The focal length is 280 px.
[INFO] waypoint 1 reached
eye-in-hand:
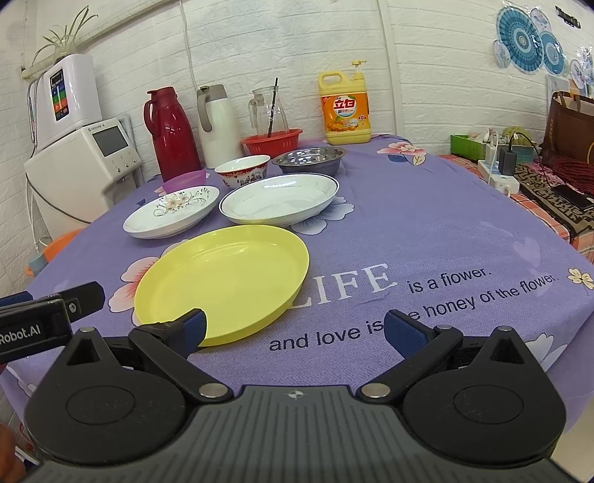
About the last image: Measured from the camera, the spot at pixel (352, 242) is 0.298 metres away.
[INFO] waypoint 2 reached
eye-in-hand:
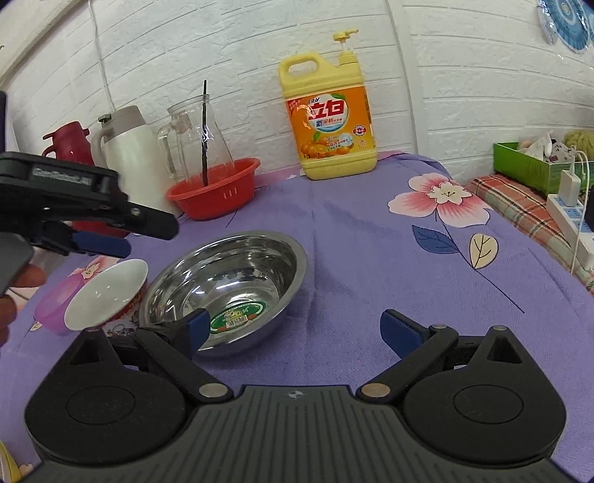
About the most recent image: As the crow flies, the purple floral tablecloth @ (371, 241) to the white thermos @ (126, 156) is 0.446 metres.
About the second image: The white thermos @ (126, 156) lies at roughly 0.419 metres from the camera.
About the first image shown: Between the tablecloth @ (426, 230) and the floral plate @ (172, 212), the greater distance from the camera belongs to the floral plate.
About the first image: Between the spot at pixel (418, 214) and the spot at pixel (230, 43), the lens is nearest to the spot at pixel (418, 214).
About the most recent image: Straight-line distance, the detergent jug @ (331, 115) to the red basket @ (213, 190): 0.227 metres.
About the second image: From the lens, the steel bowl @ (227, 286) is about 0.244 metres away.
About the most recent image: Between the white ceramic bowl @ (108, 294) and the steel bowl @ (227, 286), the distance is 0.150 metres.
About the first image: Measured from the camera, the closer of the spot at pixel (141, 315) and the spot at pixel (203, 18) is the spot at pixel (141, 315).
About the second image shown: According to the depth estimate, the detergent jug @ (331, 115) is 0.423 metres from the camera.
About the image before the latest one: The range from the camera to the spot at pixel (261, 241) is 0.318 metres.
